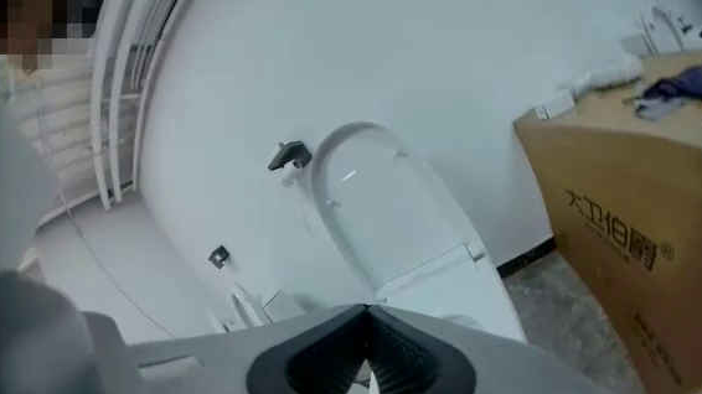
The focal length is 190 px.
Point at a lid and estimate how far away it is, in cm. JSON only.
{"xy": [380, 197], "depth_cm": 55.7}
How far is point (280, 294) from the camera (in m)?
1.017
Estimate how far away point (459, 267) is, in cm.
49.4
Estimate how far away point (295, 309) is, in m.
1.034
